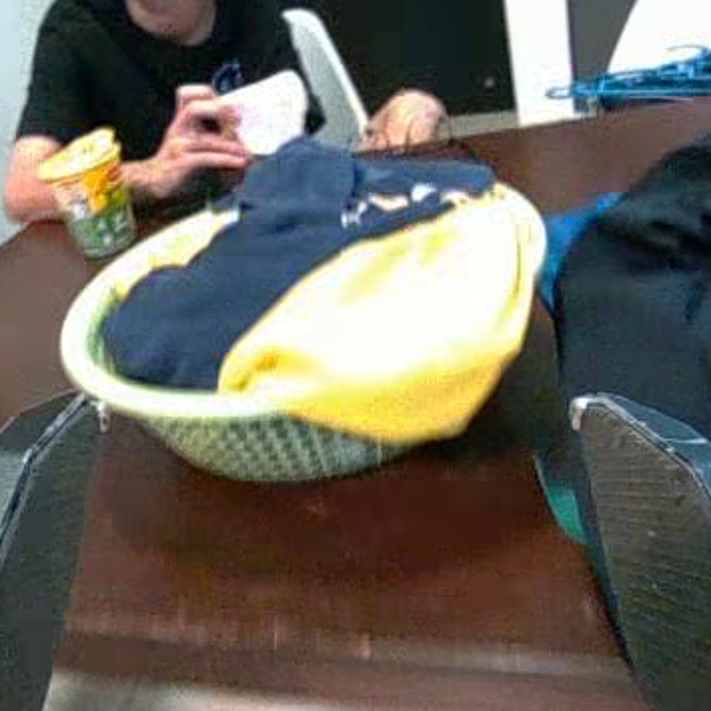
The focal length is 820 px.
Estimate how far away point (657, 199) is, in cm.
40.6
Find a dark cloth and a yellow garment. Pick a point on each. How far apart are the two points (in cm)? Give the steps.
Dark cloth: at (171, 335), depth ≈ 41.4 cm
Yellow garment: at (353, 351), depth ≈ 31.8 cm
Gap in the image plane ≈ 8.4 cm
Depth gap = 41.4 − 31.8 = 9.6 cm
Distance = √(gap in the image plane² + depth gap²) = √(8.4² + 9.6²) = 12.8 cm
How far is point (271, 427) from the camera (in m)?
0.354
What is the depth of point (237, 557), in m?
0.367
